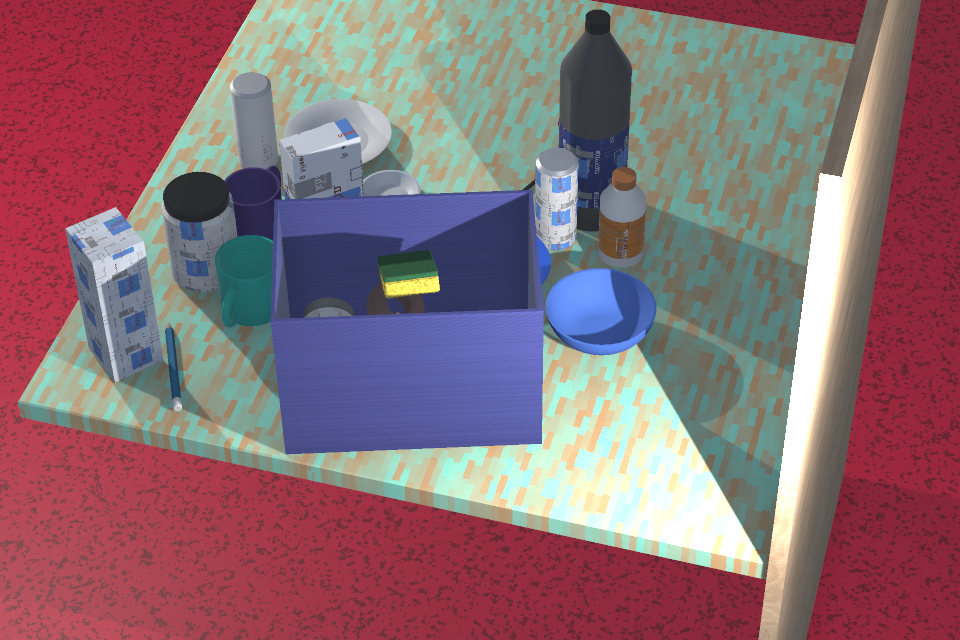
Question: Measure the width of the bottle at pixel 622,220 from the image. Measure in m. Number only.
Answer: 0.06

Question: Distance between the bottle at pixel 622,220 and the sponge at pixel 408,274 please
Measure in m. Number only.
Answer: 0.37

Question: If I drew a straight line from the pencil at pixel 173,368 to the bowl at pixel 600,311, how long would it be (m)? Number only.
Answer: 0.53

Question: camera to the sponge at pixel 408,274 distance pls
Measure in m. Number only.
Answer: 2.46

